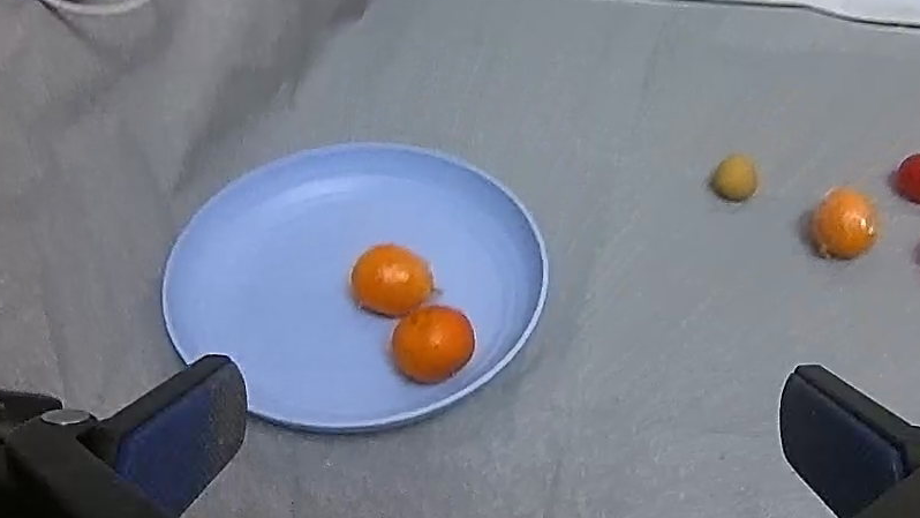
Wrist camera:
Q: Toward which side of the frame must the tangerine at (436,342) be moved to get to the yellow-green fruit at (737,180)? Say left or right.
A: right
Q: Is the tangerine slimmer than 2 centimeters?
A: no
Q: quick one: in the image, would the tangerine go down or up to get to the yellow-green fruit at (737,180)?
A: up
